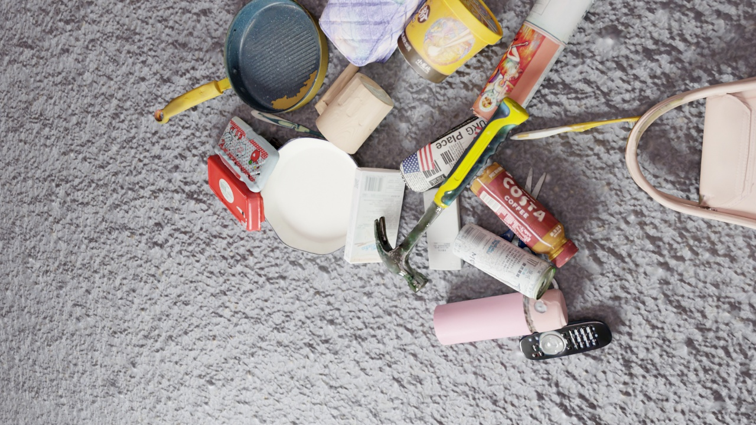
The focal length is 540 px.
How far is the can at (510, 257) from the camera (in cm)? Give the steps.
Edge pixels: (456, 236), (549, 285)
Physical size across the view ~ 15.7 cm
Size in the image = sqrt((549 - 456)**2 + (285 - 236)**2) = 105 px
Depth = focal length * physical size / size in the image = 540 * 15.7 / 105 = 80.7 cm
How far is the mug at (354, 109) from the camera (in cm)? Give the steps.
Edge pixels: (374, 81), (325, 139)
Physical size across the view ~ 12.4 cm
Size in the image = sqrt((374 - 325)**2 + (139 - 81)**2) = 76 px
Depth = focal length * physical size / size in the image = 540 * 12.4 / 76 = 88.1 cm
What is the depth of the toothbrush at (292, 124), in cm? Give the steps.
Edge pixels: (251, 112), (321, 134)
Physical size across the view ~ 13.1 cm
Size in the image = sqrt((321 - 251)**2 + (134 - 112)**2) = 73 px
Depth = focal length * physical size / size in the image = 540 * 13.1 / 73 = 96.9 cm
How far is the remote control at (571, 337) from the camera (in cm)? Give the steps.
Edge pixels: (521, 350), (609, 328)
Physical size across the view ~ 13.9 cm
Size in the image = sqrt((609 - 521)**2 + (350 - 328)**2) = 91 px
Depth = focal length * physical size / size in the image = 540 * 13.9 / 91 = 82.5 cm
